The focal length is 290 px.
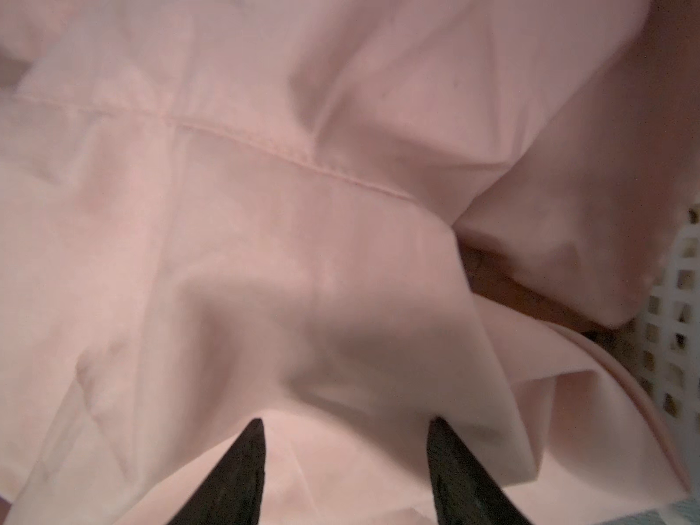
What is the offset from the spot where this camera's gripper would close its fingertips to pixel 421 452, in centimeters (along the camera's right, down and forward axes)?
(2.5, 1.1, 0.8)

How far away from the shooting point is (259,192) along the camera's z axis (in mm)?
82

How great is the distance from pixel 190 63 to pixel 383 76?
5.3cm

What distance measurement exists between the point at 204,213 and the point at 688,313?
0.156 m

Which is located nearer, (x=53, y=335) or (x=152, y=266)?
(x=152, y=266)

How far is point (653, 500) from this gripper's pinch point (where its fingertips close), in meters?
0.106

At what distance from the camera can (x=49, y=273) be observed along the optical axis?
0.117 metres

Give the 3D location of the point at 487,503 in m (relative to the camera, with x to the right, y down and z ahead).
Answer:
(0.029, 0.047, 0.060)

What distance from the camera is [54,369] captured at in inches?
5.24

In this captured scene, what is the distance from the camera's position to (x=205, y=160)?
3.26 inches

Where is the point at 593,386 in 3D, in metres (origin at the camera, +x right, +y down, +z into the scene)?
(0.084, 0.040, 0.100)

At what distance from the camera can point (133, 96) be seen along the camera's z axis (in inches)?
3.48

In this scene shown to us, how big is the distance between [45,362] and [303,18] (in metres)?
0.169

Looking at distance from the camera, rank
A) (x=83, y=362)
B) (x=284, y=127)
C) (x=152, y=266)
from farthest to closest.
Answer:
1. (x=83, y=362)
2. (x=152, y=266)
3. (x=284, y=127)

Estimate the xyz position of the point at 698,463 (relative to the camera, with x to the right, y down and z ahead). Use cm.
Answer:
(10.7, 5.8, 8.8)

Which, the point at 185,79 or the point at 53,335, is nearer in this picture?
the point at 185,79

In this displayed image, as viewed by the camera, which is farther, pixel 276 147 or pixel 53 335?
pixel 53 335

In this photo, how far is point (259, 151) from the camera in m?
0.080

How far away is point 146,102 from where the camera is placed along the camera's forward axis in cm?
8.7

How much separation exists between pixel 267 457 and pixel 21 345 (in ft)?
0.389

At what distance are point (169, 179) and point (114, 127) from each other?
0.027 m

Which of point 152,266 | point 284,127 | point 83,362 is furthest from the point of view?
point 83,362

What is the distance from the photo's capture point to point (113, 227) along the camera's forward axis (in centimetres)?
10.7

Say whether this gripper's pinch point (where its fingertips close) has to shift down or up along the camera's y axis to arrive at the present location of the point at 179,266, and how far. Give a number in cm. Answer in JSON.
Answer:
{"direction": "up", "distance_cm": 4.9}

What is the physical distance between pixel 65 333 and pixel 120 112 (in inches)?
3.69

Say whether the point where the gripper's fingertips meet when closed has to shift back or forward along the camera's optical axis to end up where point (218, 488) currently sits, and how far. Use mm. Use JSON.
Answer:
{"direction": "back", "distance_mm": 29}

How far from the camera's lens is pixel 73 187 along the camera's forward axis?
10.4cm
